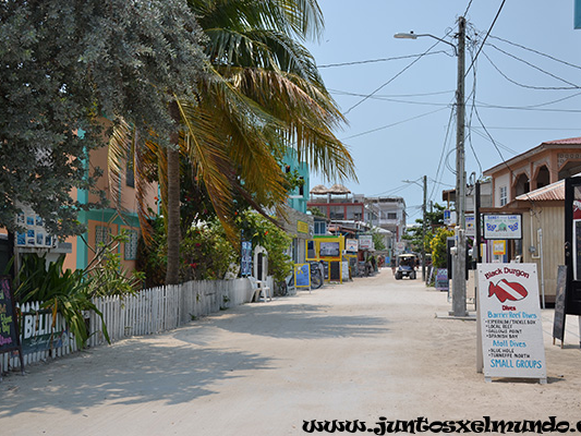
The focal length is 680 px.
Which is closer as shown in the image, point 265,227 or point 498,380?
point 498,380

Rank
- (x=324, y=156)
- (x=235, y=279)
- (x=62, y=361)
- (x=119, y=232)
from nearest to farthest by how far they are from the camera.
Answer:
(x=62, y=361) < (x=324, y=156) < (x=119, y=232) < (x=235, y=279)

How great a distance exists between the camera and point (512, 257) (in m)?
25.7

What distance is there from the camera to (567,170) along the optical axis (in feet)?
98.3

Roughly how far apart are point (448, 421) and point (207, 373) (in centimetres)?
391

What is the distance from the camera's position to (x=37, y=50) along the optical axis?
8.93m

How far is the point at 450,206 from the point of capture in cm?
4428

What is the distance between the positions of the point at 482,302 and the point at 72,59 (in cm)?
630

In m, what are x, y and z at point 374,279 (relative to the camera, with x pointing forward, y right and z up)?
(55.68, 6.83, -5.02)

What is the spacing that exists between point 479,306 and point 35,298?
670 cm

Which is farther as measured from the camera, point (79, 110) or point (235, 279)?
point (235, 279)

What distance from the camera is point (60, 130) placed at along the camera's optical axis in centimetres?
941

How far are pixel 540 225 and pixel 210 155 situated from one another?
41.0ft

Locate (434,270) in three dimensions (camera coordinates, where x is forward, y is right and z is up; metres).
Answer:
(39.71, 8.34, -3.07)

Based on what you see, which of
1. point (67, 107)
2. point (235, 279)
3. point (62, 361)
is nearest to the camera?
point (67, 107)

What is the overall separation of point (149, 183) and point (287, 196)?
5.99 meters

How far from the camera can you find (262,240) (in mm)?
23844

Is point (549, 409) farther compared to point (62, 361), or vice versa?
point (62, 361)

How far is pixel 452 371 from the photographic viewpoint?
970cm

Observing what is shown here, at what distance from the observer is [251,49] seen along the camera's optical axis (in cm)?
1603

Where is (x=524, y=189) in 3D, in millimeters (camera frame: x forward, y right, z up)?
(33958, 11585, 1428)

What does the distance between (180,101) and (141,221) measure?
10.7ft

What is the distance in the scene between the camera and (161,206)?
65.7ft
